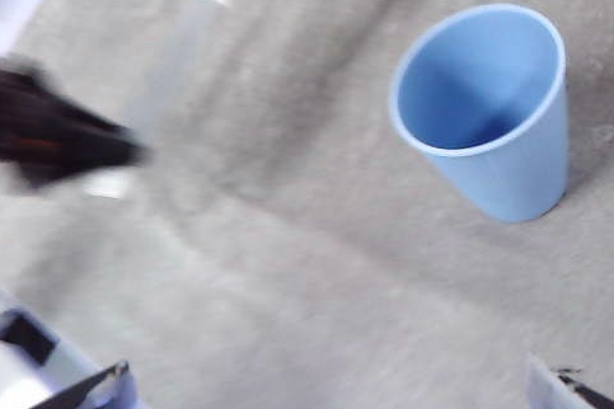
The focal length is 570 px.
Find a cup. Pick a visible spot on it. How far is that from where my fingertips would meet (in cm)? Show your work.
Where the fingertips would meet: at (336, 378), depth ≈ 13.4 cm
Cup: at (477, 97), depth ≈ 33.7 cm
Ahead = object depth - fingertip depth = 33.7 - 13.4 = 20.3 cm
Right of the fingertips ≈ 8.3 cm
Down from the fingertips ≈ -12.6 cm
Straight-line distance = √(ahead² + right² + down²) = √(20.3² + 8.3² + (-12.6)²) = 25.3 cm
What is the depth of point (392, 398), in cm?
34.9
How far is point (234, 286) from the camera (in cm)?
43.8
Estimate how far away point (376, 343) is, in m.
0.367
